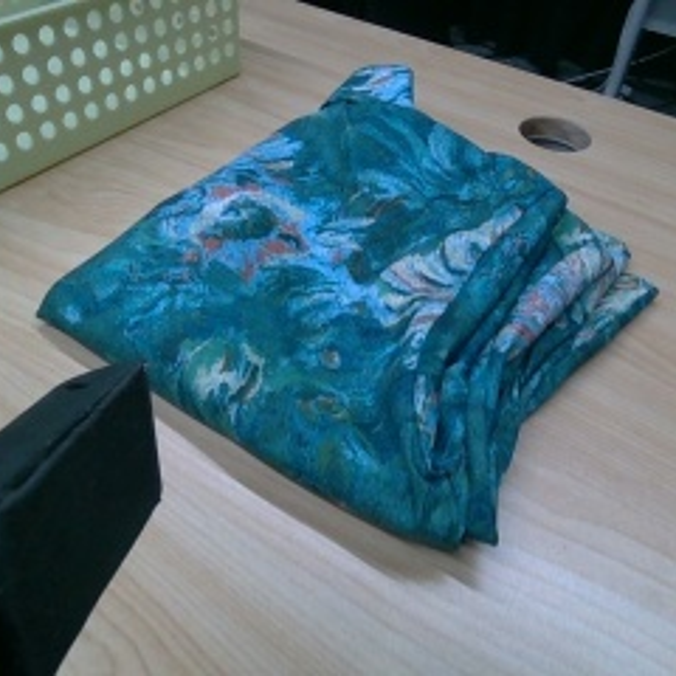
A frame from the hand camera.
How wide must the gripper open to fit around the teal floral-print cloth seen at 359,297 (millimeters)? Around 189 millimeters, I'd say.
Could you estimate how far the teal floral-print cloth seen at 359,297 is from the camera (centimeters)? The depth is 27.6 centimeters.
